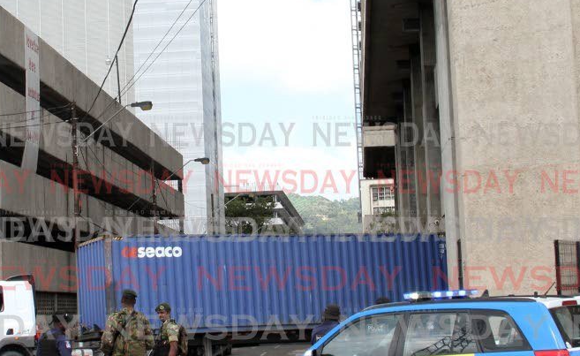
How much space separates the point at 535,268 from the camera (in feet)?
69.5

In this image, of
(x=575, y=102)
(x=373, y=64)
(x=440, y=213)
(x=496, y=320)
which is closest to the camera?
(x=496, y=320)

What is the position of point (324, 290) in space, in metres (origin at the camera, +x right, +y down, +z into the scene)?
(0.80, 2.62, 24.23)

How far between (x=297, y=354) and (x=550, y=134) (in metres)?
14.0

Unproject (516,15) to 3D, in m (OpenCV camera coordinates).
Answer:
(4.77, -3.42, 22.04)

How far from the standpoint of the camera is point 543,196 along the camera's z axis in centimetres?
2151

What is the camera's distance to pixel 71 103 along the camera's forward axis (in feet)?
152

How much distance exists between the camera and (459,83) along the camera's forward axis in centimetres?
2197

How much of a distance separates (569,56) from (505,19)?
153 centimetres

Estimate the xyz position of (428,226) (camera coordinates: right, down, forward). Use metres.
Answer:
(4.21, 1.48, 31.67)

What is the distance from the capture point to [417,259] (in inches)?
994

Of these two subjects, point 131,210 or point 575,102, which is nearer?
point 575,102

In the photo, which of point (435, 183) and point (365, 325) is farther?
point (435, 183)

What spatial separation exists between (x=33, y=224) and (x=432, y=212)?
1647cm

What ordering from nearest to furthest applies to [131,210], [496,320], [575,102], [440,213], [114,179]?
[496,320] < [575,102] < [440,213] < [114,179] < [131,210]

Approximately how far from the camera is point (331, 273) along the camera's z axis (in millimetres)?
24329

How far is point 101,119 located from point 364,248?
30.5 m

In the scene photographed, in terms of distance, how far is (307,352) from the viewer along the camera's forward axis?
9.73 m

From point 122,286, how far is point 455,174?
315 inches

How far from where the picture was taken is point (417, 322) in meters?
9.27

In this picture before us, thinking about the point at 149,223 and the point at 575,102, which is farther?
the point at 149,223

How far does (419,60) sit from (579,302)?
28287 millimetres

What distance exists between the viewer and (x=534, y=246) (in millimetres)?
21335
